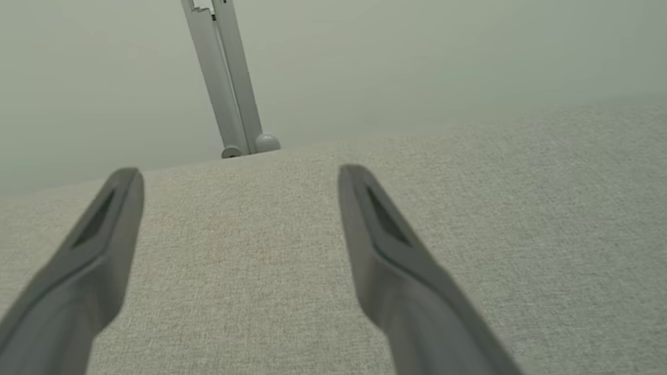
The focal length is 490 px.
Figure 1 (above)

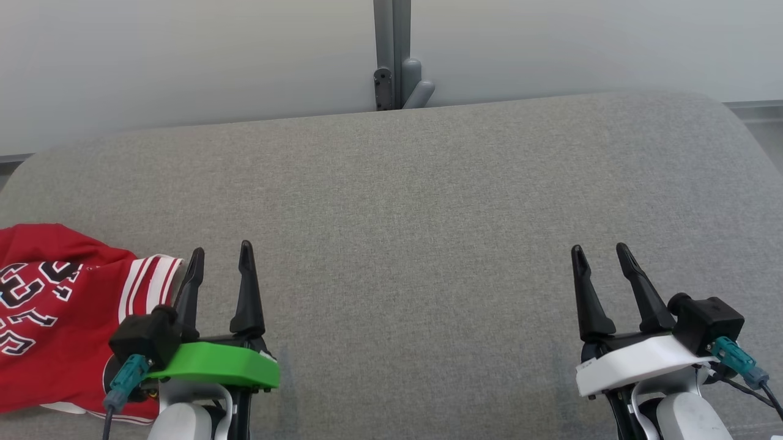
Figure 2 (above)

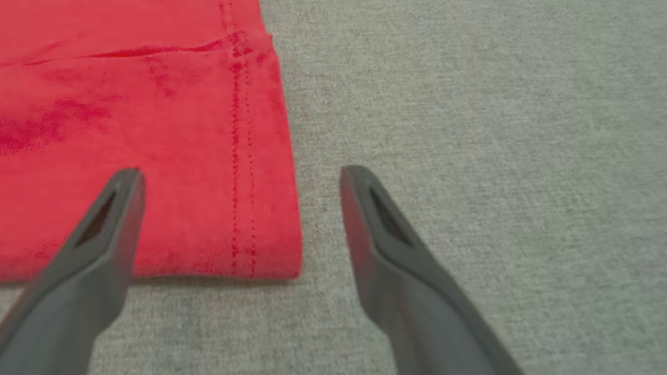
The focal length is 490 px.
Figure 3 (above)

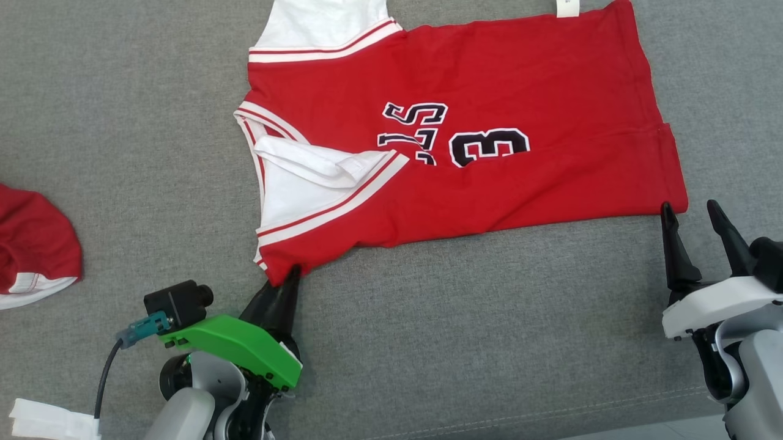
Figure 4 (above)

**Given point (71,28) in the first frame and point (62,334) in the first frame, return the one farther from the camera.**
I think point (71,28) in the first frame.

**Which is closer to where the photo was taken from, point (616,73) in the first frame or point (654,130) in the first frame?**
Closer: point (654,130) in the first frame

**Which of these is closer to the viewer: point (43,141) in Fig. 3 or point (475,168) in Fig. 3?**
Point (43,141) in Fig. 3 is closer.

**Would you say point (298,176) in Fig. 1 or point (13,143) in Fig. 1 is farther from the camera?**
The farther one is point (13,143) in Fig. 1.

